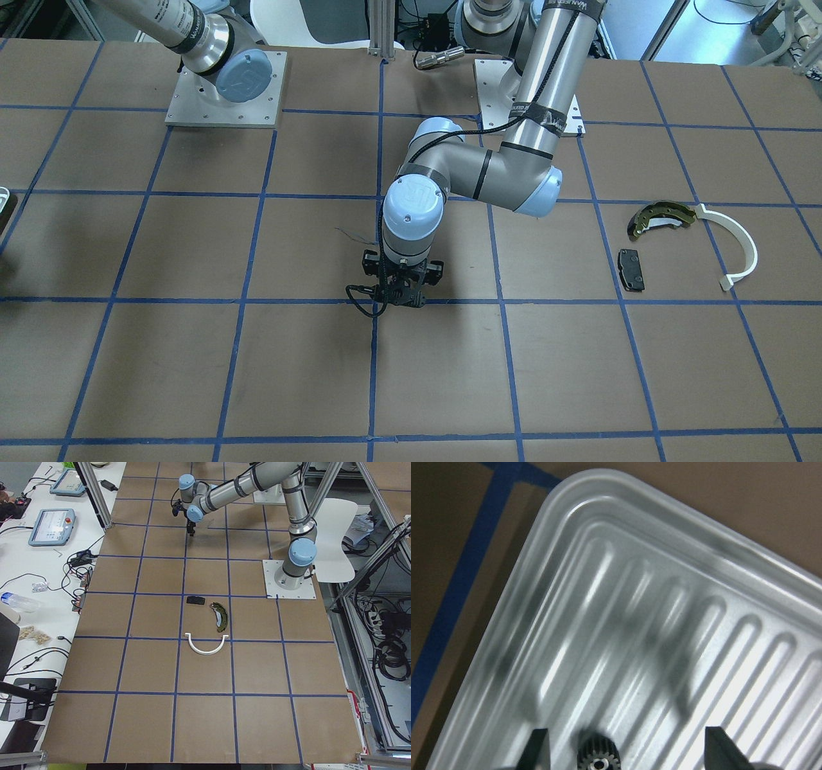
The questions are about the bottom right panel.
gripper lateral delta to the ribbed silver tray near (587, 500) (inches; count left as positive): 0.7
